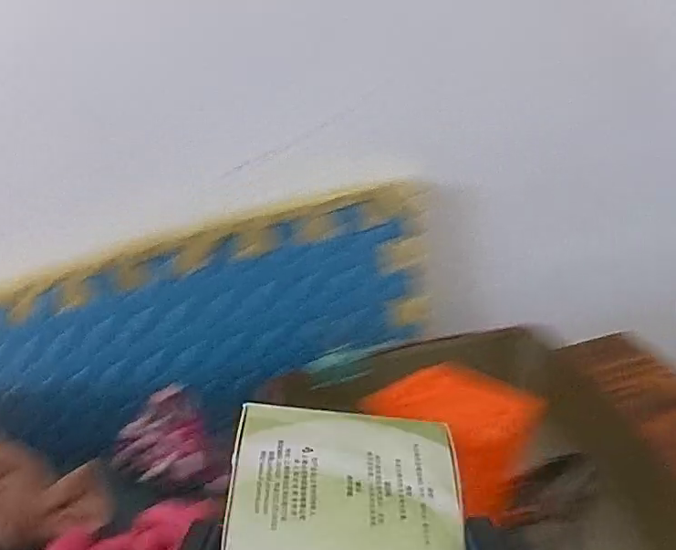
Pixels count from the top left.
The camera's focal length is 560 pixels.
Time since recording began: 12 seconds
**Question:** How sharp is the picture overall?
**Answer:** Mostly motion-blurred.

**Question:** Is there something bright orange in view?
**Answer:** Yes, there is.

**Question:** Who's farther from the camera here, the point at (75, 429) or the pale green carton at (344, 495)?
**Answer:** The point at (75, 429).

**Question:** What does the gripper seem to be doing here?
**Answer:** It seems to be holding and moving a small printed box.

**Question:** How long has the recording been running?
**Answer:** The recording has been running for 12 seconds.

